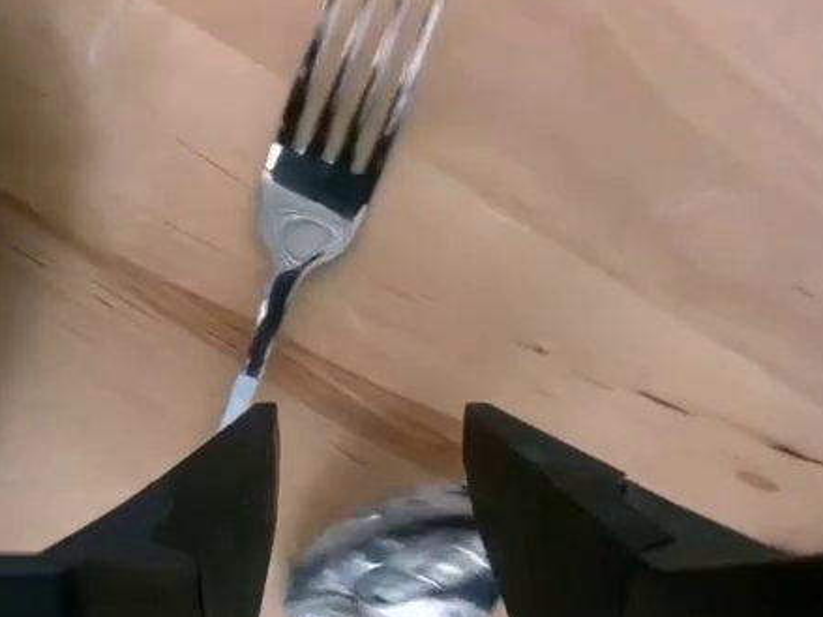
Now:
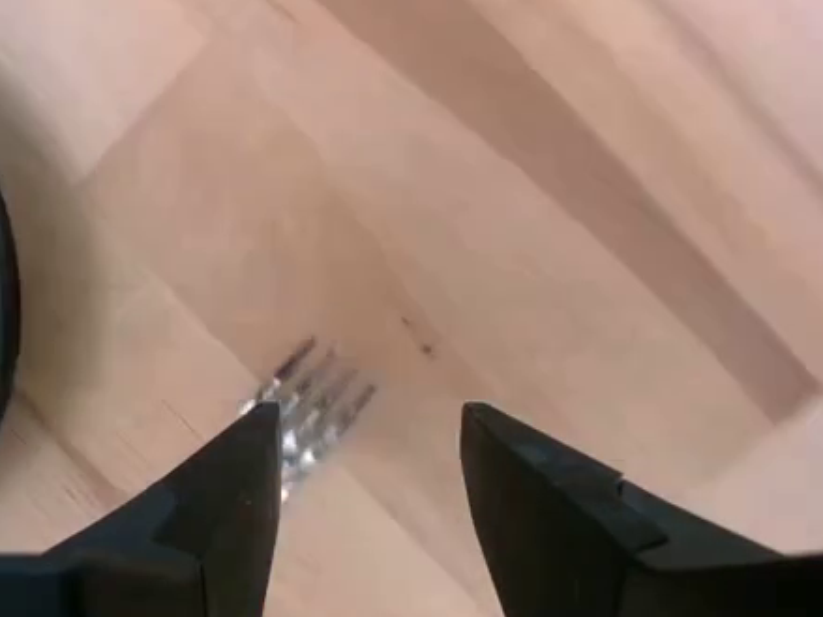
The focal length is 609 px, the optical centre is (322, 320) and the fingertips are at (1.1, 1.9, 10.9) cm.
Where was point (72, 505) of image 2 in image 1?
[114, 318]
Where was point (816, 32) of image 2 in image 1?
out of view
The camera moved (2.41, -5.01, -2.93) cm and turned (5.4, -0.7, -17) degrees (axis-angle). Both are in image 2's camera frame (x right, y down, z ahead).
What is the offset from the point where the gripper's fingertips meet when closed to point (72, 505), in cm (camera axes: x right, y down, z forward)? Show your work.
In image 1: (114, 318)
Lens distortion: small
With the camera's turn undone = (114, 318) rotated by (-5.4, 0.7, 17) degrees = (123, 315)
Disparity in y = 315 − 505 = -190 px
Pixels from centre = 315 − 320 = -5 px
Depth = (focal length × move down − pixels from centre × move ahead) / disparity = (609 × (-5.01) − (-5) × (-2.93)) / (-190) = (-3051.09 − 14.65) / (-190) = -3065.74 / (-190) = 16.1 cm
Right of the camera = (x − centre x) × depth / focal length = (72 − 322) × 16.1 / 609 = -6.6 cm
Down from the camera = (y − centre y) × depth / focal length = (505 − 320) × 16.1 / 609 = 4.9 cm
From the fingertips = (right, down, depth) − fingertips = (-6.6, 4.9, 16.1) − (1.1, 1.9, 10.9) = (-7.7, 3.0, 5.2) cm
Is that point where the fingertips would close? no
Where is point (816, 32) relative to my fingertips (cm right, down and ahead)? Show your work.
In image 1: out of view, so can't triangulate
Depth by eye ≈ 12.6 cm
Right of the camera ≈ 10.4 cm
Down from the camera ≈ -6.0 cm
From the fingertips = (right, down, depth) − fingertips = (10.4, -6.0, 12.6) − (1.1, 1.9, 10.9) = (9.3, -7.9, 1.7) cm
Is that point where the fingertips would close? no
